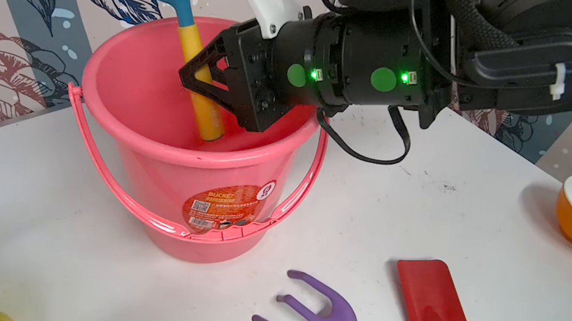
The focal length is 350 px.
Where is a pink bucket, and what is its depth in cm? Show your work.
Position in the image: (208, 205)
Opposite edges: (83, 76), (289, 213)
Apparent size = sqrt((289 - 83)^2 + (213 - 76)^2) = 247 px
Actual size: about 20.8 cm
Distance = focal length * actual size / apparent size = 350 * 20.8 / 247 = 29.5 cm
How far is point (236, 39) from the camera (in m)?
0.236
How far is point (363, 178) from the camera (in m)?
0.520
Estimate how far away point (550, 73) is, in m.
0.162
